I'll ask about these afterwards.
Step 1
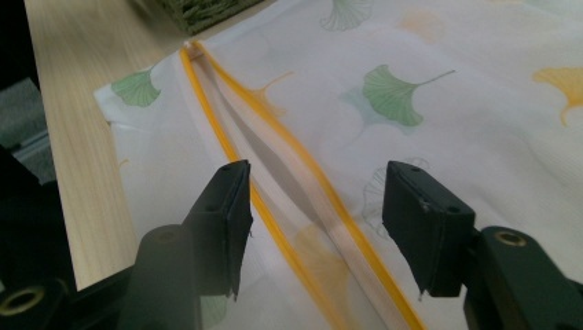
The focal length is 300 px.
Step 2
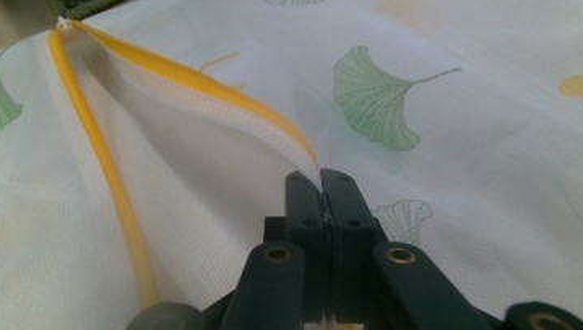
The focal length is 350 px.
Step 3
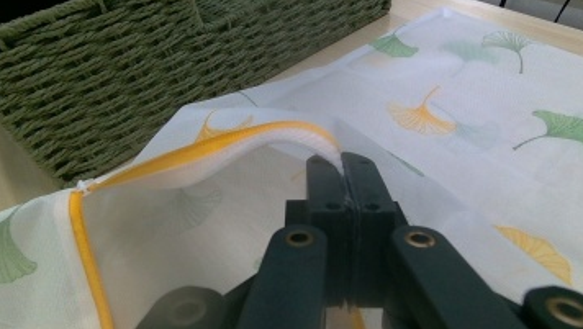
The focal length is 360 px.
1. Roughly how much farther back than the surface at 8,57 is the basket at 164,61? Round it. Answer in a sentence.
Compared with the surface at 8,57, the basket at 164,61 is farther from the lens by 6 centimeters.
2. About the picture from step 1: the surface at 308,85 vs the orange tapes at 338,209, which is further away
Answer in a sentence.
Of the surface at 308,85 and the orange tapes at 338,209, the camera is farther from the surface at 308,85.
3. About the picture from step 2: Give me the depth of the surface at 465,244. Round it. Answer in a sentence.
Looking through the camera, the surface at 465,244 is about 13 centimeters away.
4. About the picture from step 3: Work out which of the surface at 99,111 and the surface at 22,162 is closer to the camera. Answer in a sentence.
When the surface at 99,111 and the surface at 22,162 are compared by distance to the camera, the closer is the surface at 99,111.
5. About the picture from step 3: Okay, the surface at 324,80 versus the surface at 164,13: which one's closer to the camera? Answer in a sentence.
Looking at the surface at 324,80 and the surface at 164,13, what sits nearer the lens is the surface at 164,13.
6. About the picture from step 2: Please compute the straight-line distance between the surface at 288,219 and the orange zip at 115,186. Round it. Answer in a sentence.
The distance from the surface at 288,219 to the orange zip at 115,186 is 9 centimeters.
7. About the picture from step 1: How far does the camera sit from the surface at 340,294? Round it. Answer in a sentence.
From the lens, the surface at 340,294 is about 14 centimeters away.
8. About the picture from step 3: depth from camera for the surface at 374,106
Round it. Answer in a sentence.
The surface at 374,106 lies at roughly 30 centimeters from the camera.
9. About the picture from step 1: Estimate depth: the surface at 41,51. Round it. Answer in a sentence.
From the lens, the surface at 41,51 is about 30 centimeters away.
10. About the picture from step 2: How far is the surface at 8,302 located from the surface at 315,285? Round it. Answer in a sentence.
A string stretched from the surface at 8,302 to the surface at 315,285 would measure 13 centimeters.
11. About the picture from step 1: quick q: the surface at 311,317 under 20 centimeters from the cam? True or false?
true
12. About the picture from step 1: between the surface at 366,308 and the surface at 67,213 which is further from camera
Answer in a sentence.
When the surface at 366,308 and the surface at 67,213 are compared by camera distance, the farther is the surface at 67,213.
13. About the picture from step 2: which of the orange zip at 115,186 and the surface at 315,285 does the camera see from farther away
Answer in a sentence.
Between the orange zip at 115,186 and the surface at 315,285, the greater distance from the camera belongs to the orange zip at 115,186.
